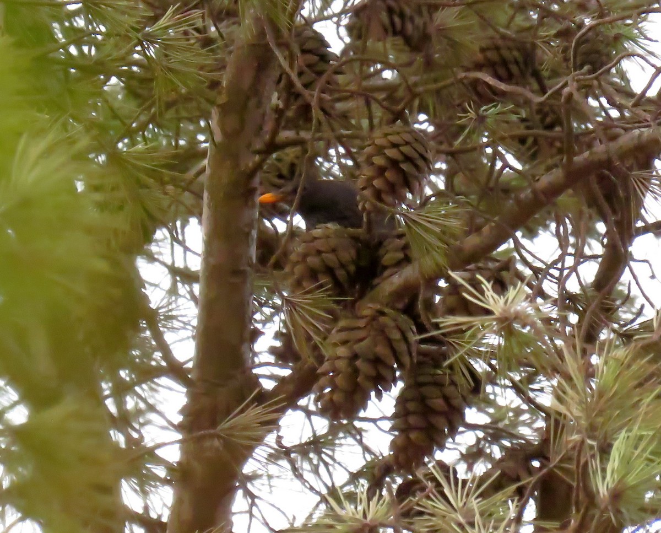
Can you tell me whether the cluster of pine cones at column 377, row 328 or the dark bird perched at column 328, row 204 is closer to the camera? The cluster of pine cones
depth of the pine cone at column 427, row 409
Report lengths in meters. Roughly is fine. 0.87 m
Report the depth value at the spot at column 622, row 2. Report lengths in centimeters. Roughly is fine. 107 cm
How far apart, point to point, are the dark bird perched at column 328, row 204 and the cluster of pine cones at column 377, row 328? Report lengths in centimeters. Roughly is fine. 40 cm
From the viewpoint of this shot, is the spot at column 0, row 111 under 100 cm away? Yes
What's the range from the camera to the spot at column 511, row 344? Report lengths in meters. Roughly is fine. 0.70 m
